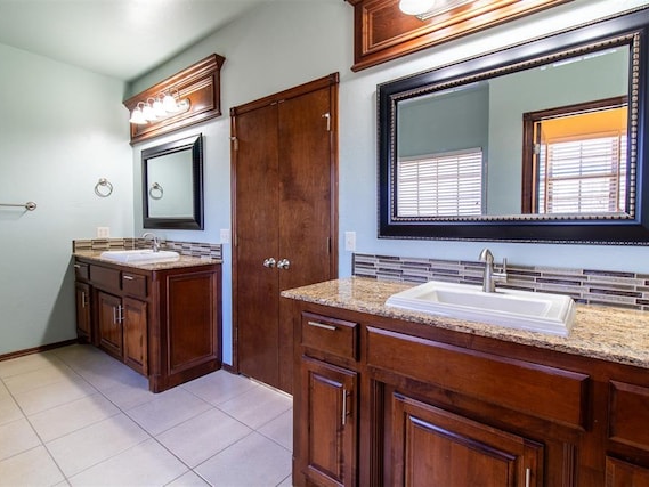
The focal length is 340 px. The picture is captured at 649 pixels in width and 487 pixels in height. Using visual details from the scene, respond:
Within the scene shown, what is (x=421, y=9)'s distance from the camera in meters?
1.54

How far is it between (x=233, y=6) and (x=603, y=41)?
2.17 metres

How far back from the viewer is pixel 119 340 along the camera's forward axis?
2666mm

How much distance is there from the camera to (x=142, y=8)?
2.29m

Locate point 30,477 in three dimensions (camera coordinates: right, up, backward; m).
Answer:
(-1.35, -1.07, -1.54)

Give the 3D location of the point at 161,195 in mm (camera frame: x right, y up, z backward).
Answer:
(-1574, 462, -3258)

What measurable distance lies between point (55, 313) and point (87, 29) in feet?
8.11

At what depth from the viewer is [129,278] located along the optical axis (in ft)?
8.07

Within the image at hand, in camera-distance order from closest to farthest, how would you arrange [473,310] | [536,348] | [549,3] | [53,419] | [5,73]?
1. [536,348]
2. [473,310]
3. [549,3]
4. [53,419]
5. [5,73]

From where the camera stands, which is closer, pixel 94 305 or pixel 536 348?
pixel 536 348

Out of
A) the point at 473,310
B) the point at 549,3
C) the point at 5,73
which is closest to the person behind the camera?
the point at 473,310

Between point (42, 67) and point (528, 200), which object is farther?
point (42, 67)

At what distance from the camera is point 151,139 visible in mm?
3352

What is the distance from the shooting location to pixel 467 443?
1035 millimetres

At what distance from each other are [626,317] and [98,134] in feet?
13.7

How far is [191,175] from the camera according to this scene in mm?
2890

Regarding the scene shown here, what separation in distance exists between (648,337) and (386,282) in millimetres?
1008

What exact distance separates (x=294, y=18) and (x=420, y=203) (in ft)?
4.81

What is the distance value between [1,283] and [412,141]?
350cm

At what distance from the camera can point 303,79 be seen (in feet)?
6.99

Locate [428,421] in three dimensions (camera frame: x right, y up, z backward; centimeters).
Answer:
(34, -58, -111)

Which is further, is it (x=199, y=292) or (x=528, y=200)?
(x=199, y=292)

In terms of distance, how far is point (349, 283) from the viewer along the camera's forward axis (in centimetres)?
172
